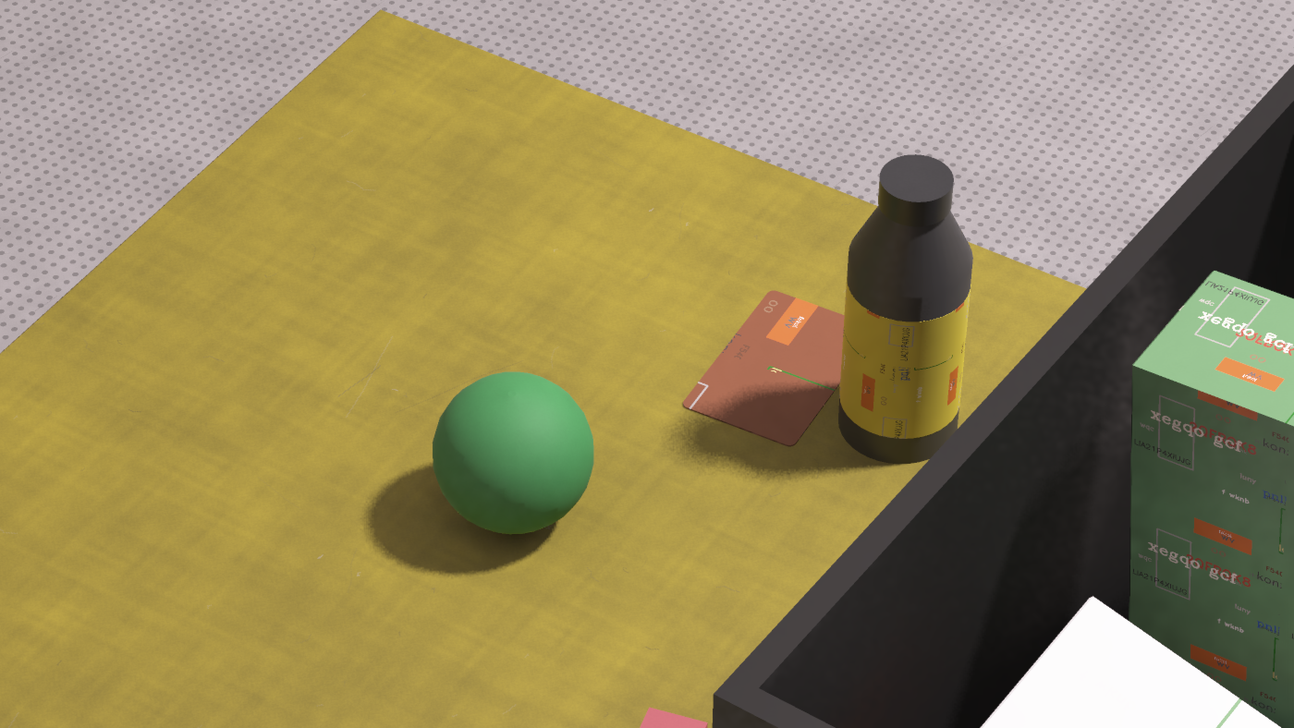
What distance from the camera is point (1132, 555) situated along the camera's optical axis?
136.0cm

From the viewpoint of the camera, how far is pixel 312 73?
176.5cm

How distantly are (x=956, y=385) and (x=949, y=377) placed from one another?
0.011 m

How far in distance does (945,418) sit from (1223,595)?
0.245 meters

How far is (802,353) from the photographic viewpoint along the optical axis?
162.3 centimetres

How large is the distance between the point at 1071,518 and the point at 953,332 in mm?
168

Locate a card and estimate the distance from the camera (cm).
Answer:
(775, 370), 161.5 cm

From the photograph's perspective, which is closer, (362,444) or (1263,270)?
(1263,270)

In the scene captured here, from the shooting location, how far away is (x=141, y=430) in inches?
62.40

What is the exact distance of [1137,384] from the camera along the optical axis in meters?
1.303

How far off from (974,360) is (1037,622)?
0.243m

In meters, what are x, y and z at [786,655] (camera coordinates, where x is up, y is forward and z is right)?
(-0.094, 1.194, 0.045)

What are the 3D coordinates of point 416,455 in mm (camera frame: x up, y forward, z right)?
(-39, 1575, -98)

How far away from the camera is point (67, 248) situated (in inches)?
112.89

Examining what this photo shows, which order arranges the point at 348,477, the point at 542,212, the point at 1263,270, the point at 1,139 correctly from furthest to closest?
the point at 1,139
the point at 542,212
the point at 348,477
the point at 1263,270

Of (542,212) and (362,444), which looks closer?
(362,444)

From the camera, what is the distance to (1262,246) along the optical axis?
1447 millimetres

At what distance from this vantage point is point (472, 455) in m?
1.499
